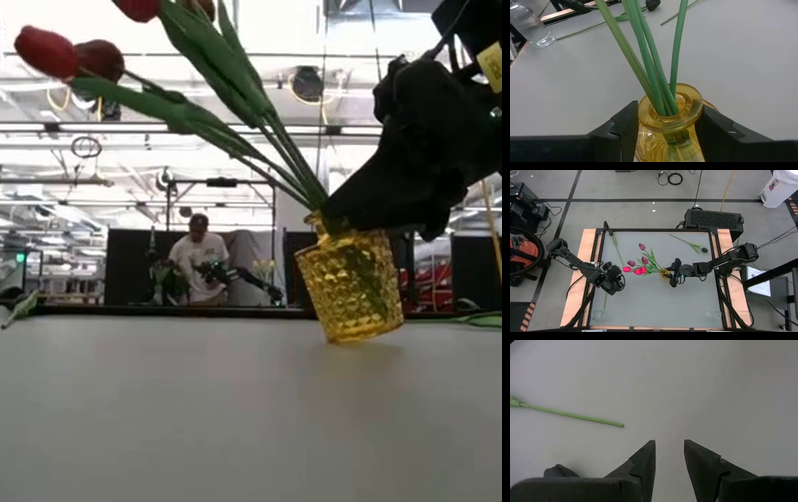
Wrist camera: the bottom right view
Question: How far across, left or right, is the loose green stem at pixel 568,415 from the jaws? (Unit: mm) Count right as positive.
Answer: -150

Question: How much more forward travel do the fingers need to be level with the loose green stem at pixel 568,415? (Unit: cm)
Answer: 12.7

